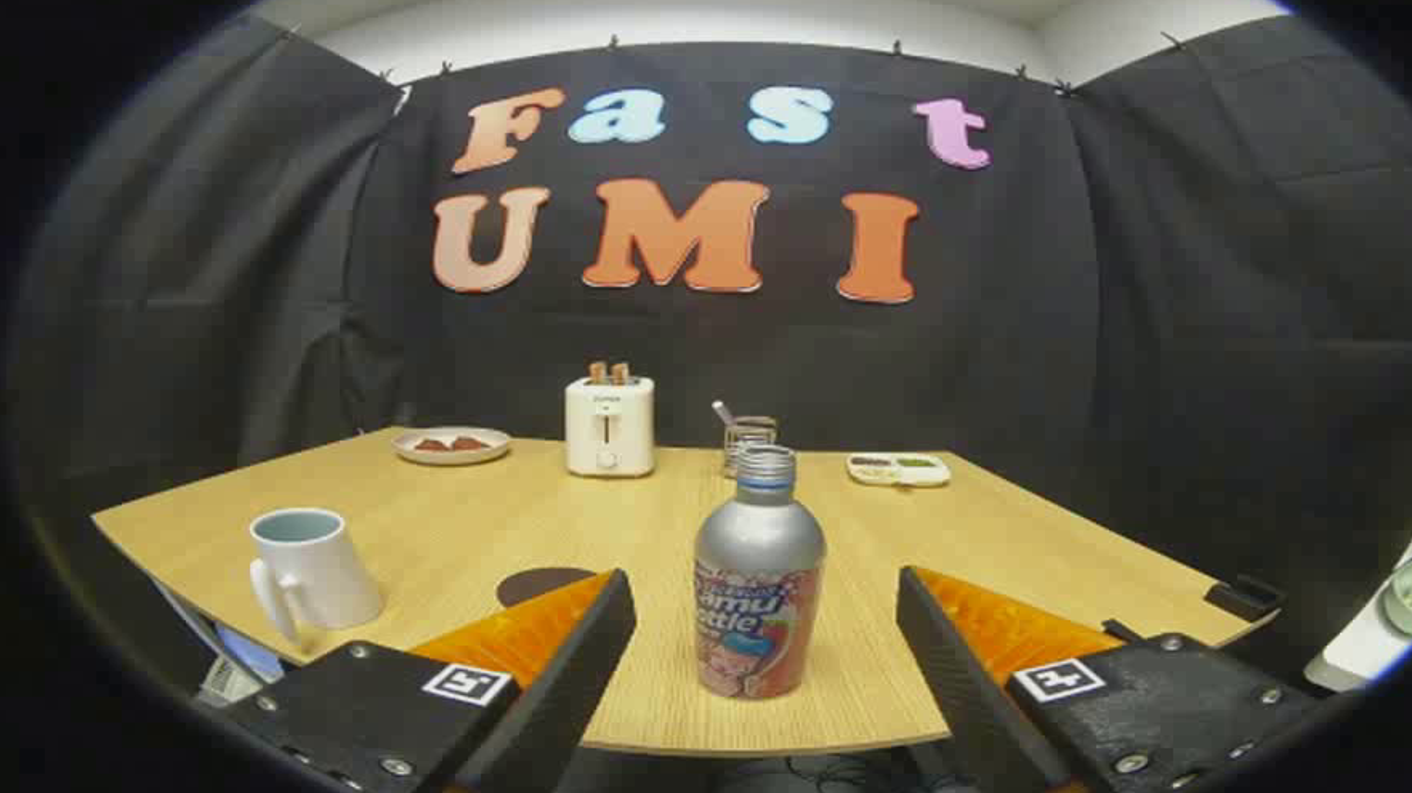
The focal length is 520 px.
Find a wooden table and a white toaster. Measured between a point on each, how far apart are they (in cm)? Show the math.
Wooden table: pixel (465, 523), depth ≈ 48.3 cm
White toaster: pixel (611, 425), depth ≈ 70.7 cm
Gap across the image ≈ 15.9 cm
Depth gap = 70.7 - 48.3 = 22.4 cm
Straight-line distance = √(gap across the image² + depth gap²) = √(15.9² + 22.4²) = 27.5 cm
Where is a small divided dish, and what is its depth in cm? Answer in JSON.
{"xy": [898, 466], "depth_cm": 73.2}
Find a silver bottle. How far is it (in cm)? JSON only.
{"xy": [758, 577], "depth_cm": 23.0}
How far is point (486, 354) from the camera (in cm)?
97.3
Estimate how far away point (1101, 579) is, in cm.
35.9
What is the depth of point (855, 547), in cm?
48.4
